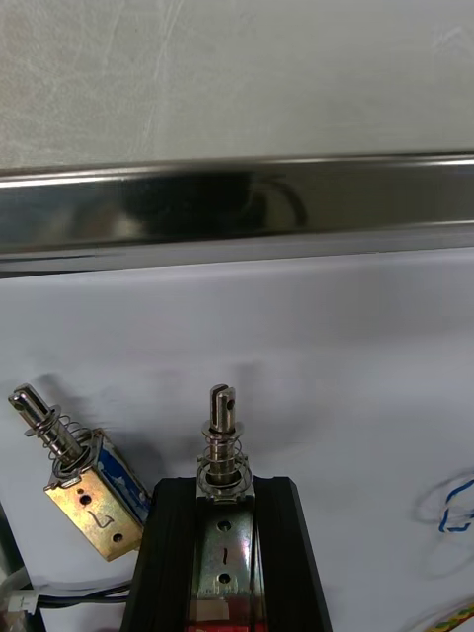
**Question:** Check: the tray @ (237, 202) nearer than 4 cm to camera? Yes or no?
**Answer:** no

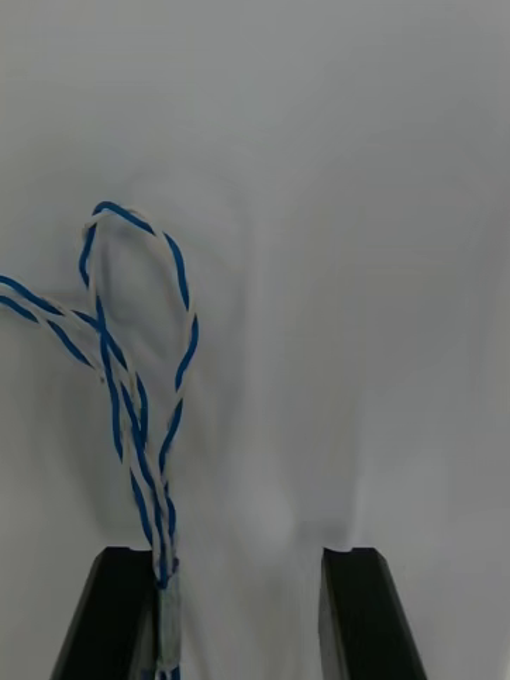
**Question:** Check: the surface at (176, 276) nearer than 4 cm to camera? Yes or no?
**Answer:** no

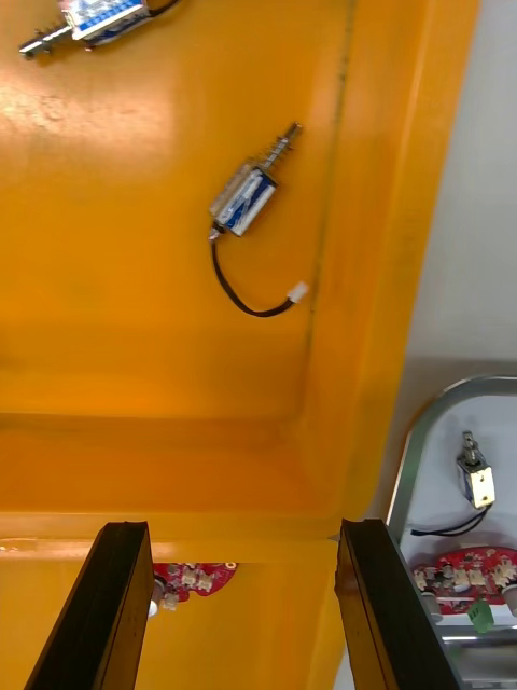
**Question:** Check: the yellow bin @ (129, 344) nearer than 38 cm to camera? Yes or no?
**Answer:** yes

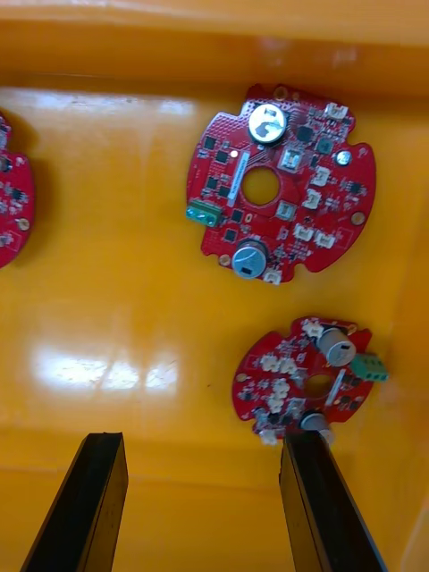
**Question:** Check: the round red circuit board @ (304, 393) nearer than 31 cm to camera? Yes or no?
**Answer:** yes

